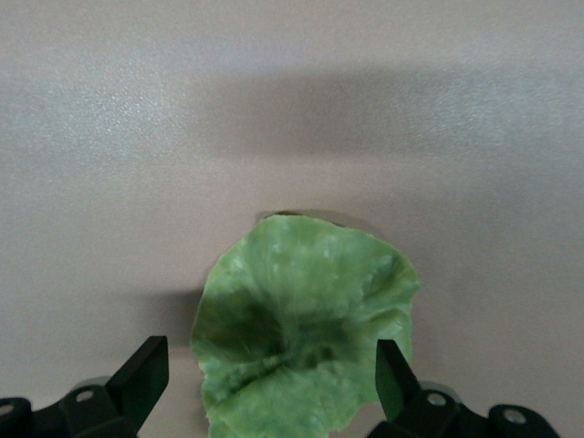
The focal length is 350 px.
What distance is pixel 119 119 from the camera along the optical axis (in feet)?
0.448

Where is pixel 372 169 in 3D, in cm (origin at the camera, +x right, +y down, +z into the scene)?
(3.2, -2.2, 14.8)

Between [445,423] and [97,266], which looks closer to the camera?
[445,423]

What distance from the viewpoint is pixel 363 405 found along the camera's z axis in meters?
0.182

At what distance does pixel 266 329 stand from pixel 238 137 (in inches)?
3.34

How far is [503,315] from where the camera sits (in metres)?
0.171

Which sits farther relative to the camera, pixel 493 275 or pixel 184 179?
pixel 493 275

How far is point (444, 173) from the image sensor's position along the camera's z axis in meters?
0.150

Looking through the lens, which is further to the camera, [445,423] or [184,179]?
[184,179]

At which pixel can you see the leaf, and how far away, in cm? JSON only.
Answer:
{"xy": [306, 328], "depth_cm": 16.0}

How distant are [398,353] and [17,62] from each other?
0.584 ft

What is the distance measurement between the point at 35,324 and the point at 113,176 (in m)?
0.080

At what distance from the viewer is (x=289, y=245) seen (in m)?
0.152

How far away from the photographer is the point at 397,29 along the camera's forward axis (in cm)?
13.3

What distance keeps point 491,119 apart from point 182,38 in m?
0.126

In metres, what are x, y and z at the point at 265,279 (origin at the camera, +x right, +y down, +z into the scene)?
(-0.013, 0.025, 0.156)

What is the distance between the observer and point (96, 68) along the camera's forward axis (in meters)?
0.131

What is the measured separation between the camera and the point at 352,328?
16.2 centimetres
